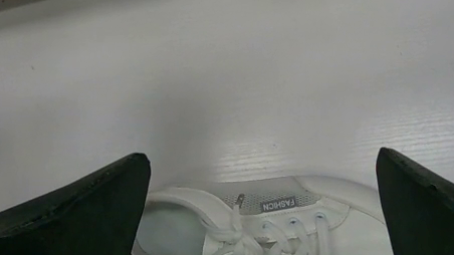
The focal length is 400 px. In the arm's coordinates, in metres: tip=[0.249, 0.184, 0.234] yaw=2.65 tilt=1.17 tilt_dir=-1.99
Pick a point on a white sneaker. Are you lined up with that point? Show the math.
White sneaker: pixel (305, 230)
Spot straight below the gripper: (307, 195)
Offset right in the picture: about -0.001 m
Offset up in the picture: about -0.026 m
Picture right, in the arm's axes = (cos(yaw), sin(yaw)) = (cos(2.65), sin(2.65)) = (-0.882, 0.472)
Picture up, in the arm's axes = (-sin(yaw), cos(yaw)) = (-0.472, -0.882)
Move = offset right * picture right + offset up * picture up = -0.001 * (-0.882, 0.472) + (-0.026) * (-0.472, -0.882) = (0.013, 0.022) m
Goal = tip + move = (0.249, 0.184) + (0.013, 0.022) = (0.262, 0.206) m
Distance to move = sqrt(0.013^2 + 0.022^2) = 0.026 m
Lined up (within 0.02 m)? 0.026 >= 0.02, so no
